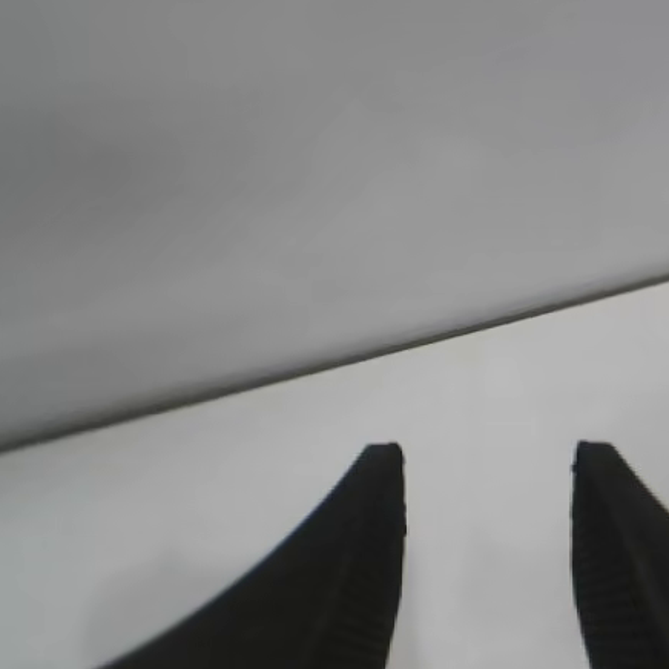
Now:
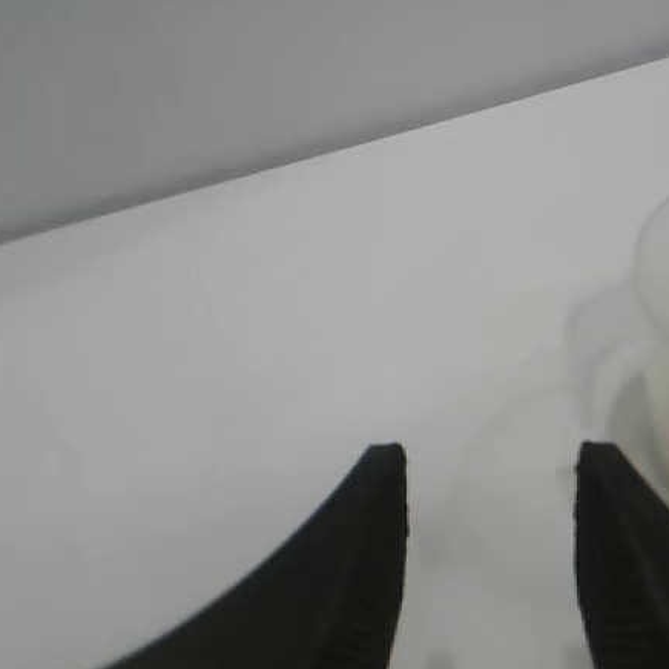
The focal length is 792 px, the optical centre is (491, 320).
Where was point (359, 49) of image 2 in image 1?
[179, 303]
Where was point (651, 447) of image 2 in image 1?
out of view
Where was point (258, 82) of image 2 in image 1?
[39, 349]
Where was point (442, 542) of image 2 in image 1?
out of view
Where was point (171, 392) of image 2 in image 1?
out of view
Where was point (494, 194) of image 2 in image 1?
hidden
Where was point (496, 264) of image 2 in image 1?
hidden
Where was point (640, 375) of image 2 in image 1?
out of view
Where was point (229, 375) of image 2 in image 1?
out of view
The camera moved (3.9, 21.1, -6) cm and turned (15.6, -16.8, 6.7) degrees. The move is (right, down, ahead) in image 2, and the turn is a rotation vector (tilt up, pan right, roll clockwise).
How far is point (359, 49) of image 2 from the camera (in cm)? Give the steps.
Same point in image 1: (179, 303)
Lens distortion: small
Without the rotation = (179, 303) rotated by (-15.6, 16.8, -6.7) degrees = (433, 540)
Shift in y = 540 - 49 = 491 px
Pixels from centre = 540 - 320 = 220 px
Depth = (focal length * move down - pixels from centre * move ahead) / shift = (792 * 21.1 - 220 * (-6)) / 491 = (16711.2 - (-1320)) / 491 = 18031.2 / 491 = 36.7 cm
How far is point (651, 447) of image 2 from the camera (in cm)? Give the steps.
Same point in image 1: out of view, so can't triangulate
Depth by eye ~ 23.6 cm
